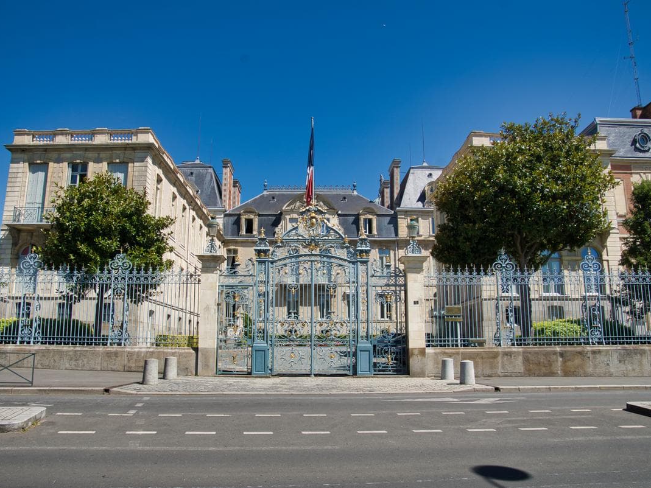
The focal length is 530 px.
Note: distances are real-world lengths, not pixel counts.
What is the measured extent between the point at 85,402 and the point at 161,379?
13.2 feet

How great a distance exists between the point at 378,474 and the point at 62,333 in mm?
13558

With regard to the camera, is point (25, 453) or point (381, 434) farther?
point (381, 434)

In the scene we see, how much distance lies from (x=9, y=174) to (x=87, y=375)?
1974cm

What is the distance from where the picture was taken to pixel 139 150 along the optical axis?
95.1 ft

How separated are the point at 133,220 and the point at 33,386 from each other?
11.4 metres

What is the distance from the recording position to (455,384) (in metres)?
13.7

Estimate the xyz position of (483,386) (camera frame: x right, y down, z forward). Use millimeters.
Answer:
(3923, 3526, 13299)

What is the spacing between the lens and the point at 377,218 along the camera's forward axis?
4997 centimetres

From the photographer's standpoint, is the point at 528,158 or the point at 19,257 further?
the point at 19,257

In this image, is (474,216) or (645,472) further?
(474,216)

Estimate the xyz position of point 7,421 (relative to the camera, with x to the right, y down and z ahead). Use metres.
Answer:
(-4.34, 2.43, 7.17)

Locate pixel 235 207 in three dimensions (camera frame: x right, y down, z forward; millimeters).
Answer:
(-8666, -3566, 51341)

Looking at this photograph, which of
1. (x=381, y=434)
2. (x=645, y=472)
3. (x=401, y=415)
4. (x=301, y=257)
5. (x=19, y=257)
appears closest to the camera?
(x=645, y=472)

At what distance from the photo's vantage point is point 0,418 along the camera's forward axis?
24.6 ft

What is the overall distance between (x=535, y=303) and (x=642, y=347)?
373 inches

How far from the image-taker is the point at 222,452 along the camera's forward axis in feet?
20.7

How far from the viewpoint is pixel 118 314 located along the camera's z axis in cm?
2239

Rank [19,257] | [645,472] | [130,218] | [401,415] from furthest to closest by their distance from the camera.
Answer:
[19,257] → [130,218] → [401,415] → [645,472]

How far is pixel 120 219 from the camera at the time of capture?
21.9 metres

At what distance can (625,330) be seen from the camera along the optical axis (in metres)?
16.9

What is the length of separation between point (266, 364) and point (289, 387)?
2445 mm

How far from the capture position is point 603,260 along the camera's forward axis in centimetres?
3034
